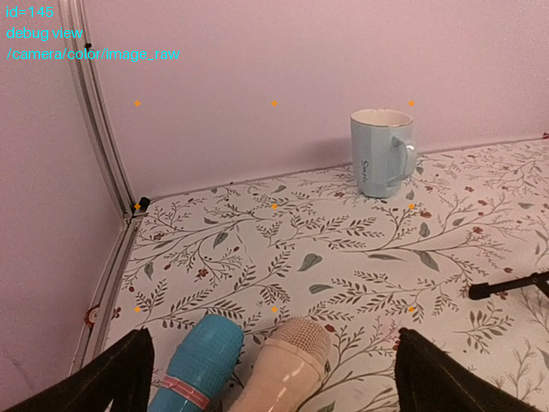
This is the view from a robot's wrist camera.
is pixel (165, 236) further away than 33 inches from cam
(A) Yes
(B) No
(B) No
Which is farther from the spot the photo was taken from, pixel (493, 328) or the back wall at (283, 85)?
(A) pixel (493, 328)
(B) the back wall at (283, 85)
(B) the back wall at (283, 85)
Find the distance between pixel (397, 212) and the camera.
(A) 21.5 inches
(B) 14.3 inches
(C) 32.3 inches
(B) 14.3 inches
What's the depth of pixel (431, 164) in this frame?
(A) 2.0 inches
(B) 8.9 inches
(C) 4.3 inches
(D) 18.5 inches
(D) 18.5 inches
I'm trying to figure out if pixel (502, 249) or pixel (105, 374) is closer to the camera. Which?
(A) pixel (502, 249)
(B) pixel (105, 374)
(B) pixel (105, 374)
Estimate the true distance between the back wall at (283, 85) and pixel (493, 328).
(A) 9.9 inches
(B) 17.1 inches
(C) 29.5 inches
(B) 17.1 inches
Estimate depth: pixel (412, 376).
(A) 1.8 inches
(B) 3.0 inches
(B) 3.0 inches
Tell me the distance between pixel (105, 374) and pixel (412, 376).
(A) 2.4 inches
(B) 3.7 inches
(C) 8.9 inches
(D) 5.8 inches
(B) 3.7 inches
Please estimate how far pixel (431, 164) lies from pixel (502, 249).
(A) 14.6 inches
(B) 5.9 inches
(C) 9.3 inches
(C) 9.3 inches
